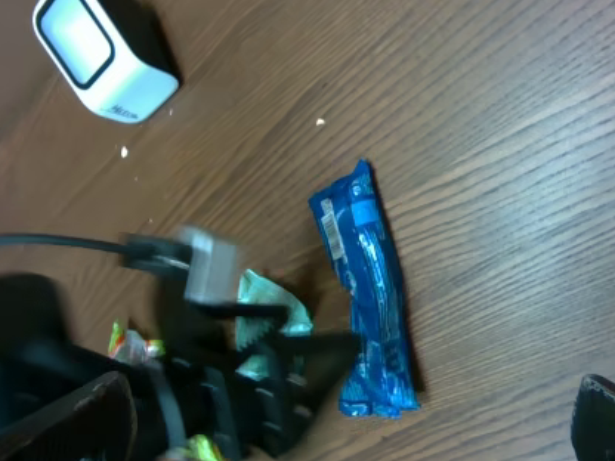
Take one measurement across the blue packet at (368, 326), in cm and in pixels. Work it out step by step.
Actual size ≈ 18.9 cm
Edges: (346, 176), (382, 415)
Size in pixels = √((382 - 346)² + (415 - 176)²) = 242 px
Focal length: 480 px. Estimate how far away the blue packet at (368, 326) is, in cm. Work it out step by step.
Depth = focal length × actual size / size in pixels = 480 × 18.9 / 242 = 37.5 cm
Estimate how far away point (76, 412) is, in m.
0.076
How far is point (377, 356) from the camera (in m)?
0.360
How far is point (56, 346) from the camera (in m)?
0.205
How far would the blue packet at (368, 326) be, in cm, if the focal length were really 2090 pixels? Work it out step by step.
Depth = focal length × actual size / size in pixels = 2090 × 18.9 / 242 = 163.2 cm
